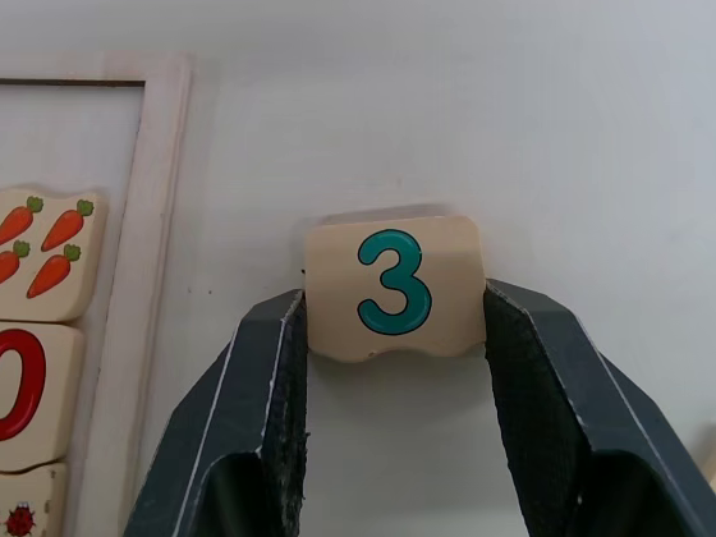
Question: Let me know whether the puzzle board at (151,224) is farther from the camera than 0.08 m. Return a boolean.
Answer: true

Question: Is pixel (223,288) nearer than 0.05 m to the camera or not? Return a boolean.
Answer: false

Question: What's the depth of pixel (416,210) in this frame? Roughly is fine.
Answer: 0.11 m

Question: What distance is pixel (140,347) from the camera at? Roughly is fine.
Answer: 0.10 m

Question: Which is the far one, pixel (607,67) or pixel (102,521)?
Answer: pixel (607,67)

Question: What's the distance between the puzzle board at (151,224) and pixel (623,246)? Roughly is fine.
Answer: 0.10 m

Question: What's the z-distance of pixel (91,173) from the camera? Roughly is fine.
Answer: 0.11 m

